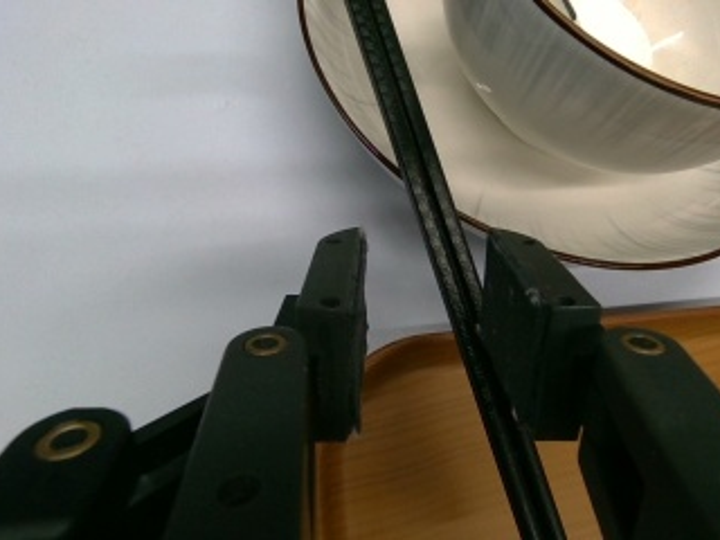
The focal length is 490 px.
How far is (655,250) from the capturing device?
0.138 metres

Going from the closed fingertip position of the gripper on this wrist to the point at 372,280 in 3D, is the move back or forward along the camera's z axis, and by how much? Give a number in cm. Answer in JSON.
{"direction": "forward", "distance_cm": 4.0}

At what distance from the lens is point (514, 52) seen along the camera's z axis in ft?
0.371

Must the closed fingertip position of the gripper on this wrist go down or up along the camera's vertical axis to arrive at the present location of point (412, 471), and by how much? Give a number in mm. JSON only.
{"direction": "down", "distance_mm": 51}

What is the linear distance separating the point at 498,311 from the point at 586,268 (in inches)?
3.34

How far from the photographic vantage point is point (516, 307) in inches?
3.25

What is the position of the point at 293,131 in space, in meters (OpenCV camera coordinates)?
(-0.022, -0.047, 0.167)

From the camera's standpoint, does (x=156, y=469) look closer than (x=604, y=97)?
Yes

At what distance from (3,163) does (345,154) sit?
0.101 metres

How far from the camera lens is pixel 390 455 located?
0.129m

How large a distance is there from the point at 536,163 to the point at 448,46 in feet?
0.186

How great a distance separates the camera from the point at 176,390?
0.133m

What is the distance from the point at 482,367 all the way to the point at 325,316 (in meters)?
0.039

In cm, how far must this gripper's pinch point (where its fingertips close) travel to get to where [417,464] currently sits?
5.3

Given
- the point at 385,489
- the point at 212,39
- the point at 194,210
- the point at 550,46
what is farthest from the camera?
the point at 212,39

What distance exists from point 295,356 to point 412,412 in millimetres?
73

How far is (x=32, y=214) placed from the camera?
146 millimetres

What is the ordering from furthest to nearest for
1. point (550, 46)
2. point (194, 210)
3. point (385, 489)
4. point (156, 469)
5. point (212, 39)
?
1. point (212, 39)
2. point (194, 210)
3. point (385, 489)
4. point (550, 46)
5. point (156, 469)

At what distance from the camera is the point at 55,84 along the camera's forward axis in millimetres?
162

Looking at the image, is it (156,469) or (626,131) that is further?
(626,131)

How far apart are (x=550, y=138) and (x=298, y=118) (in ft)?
0.277

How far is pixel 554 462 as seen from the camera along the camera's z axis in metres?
0.130

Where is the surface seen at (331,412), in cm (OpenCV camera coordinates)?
(-0.4, 2.3, 8.0)

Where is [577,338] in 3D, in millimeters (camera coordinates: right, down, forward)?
(34, 11, 74)

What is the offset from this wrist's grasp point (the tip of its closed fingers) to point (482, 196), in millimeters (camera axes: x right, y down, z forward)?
(23, -26, 47)

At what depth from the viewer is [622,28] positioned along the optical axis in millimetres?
170

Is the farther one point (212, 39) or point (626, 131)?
point (212, 39)
